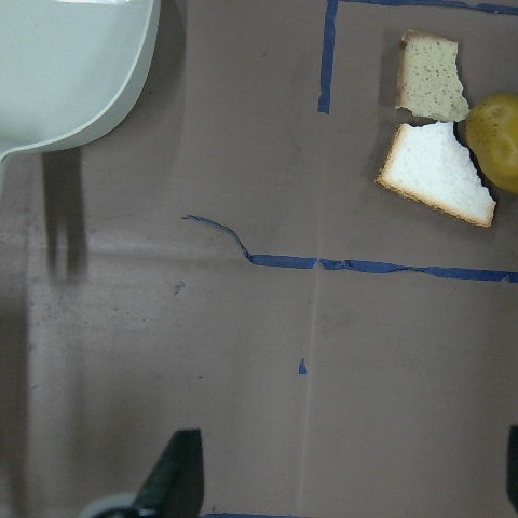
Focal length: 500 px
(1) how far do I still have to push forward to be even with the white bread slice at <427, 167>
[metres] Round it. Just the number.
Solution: 0.29
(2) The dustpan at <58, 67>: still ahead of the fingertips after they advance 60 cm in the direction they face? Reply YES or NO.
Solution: NO.
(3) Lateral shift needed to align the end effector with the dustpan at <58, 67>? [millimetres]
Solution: 236 to the left
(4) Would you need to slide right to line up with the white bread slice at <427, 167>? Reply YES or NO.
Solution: YES.
